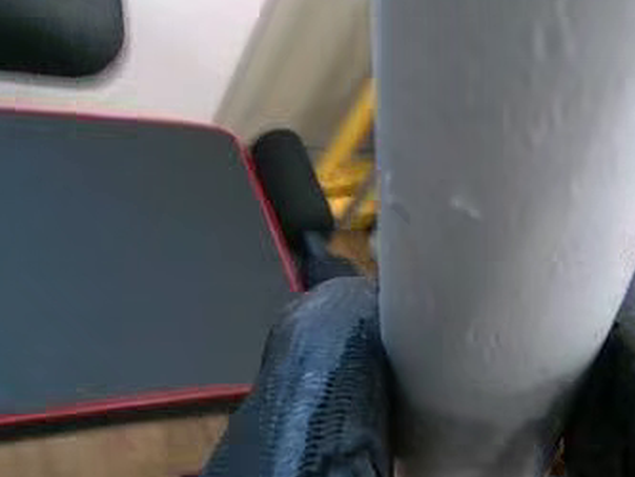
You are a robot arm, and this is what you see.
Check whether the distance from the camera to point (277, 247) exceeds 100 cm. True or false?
false
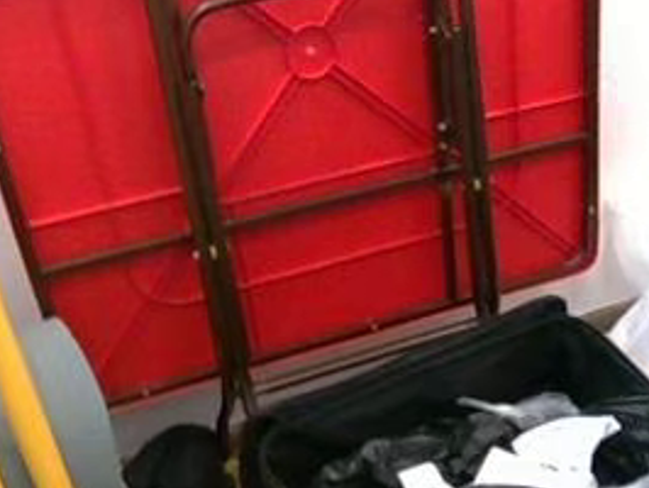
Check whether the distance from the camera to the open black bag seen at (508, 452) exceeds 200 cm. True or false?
false
